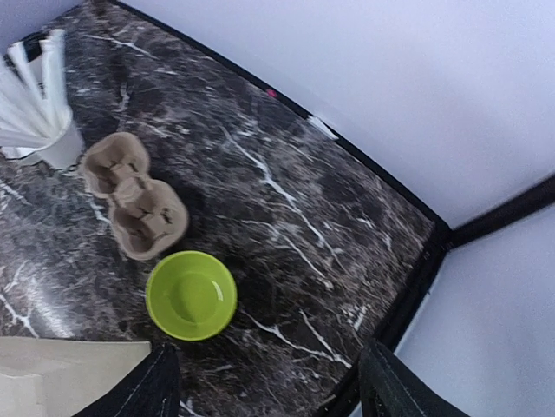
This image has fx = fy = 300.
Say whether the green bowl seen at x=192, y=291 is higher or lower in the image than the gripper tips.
The green bowl seen at x=192, y=291 is higher in the image.
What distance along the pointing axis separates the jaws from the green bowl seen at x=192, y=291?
Looking down the gripper's axis, the fingertips are behind the green bowl seen at x=192, y=291 by 23.8 cm.
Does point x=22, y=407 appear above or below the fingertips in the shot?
In the shot, point x=22, y=407 is below the fingertips.
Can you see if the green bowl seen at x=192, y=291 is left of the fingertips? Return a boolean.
True
